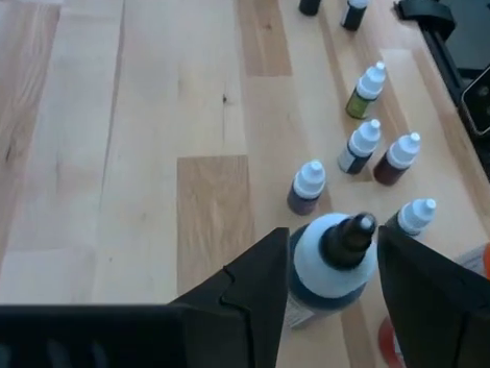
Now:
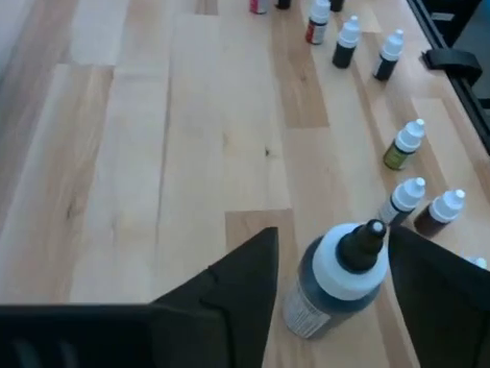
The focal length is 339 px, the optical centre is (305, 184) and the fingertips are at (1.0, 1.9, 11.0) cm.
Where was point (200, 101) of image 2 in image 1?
[155, 46]
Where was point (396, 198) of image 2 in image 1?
[352, 143]
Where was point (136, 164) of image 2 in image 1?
[83, 108]
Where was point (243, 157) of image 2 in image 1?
[199, 105]
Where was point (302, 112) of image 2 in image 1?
[265, 60]
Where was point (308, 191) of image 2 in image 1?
[265, 138]
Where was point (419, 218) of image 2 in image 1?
[378, 166]
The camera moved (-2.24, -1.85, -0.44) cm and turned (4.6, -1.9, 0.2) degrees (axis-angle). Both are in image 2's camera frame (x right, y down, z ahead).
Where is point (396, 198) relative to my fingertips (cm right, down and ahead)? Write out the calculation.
Match in image 1: (352, 143)
Lens distortion: small
Corrected for the turn = (352, 143) rotated by (-4.6, 1.9, -0.2) degrees = (363, 170)
Shift in x = 363 − 396 = -33 px
Pixels from centre = 363 − 305 = 58 px
Depth = (focal length × move right − pixels from centre × move ahead) ÷ shift = (339 × (-2.24) − 58 × (-0.44)) ÷ (-33) = (-759.36 − (-25.52)) ÷ (-33) = -733.84 ÷ (-33) = 22.2 cm
Right of the camera = (x − centre x) × depth ÷ focal length = (396 − 305) × 22.2 ÷ 339 = 6.0 cm
Down from the camera = (y − centre y) × depth ÷ focal length = (198 − 184) × 22.2 ÷ 339 = 0.9 cm
From the fingertips = (right, down, depth) − fingertips = (6.0, 0.9, 22.2) − (1.0, 1.9, 11.0) = (5.0, -1.0, 11.2) cm
Between the fingers? no
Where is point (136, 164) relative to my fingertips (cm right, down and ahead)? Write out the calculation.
Match in image 1: (83, 108)
Lens distortion: small
Corrected for the turn = (83, 108) rotated by (-4.6, 1.9, -0.2) degrees = (102, 138)
Shift in x = 102 − 136 = -34 px
Pixels from centre = 102 − 305 = -203 px
Depth = (focal length × move right − pixels from centre × move ahead) ÷ shift = (339 × (-2.24) − (-203) × (-0.44)) ÷ (-34) = (-759.36 − 89.32) ÷ (-34) = -848.68 ÷ (-34) = 25.0 cm
Right of the camera ≈ -12.7 cm
Down from the camera ≈ -1.5 cm
From the fingertips = (right, down, depth) − fingertips = (-12.7, -1.5, 25.0) − (1.0, 1.9, 11.0) = (-13.7, -3.4, 14.0) cm
Between the fingers? no
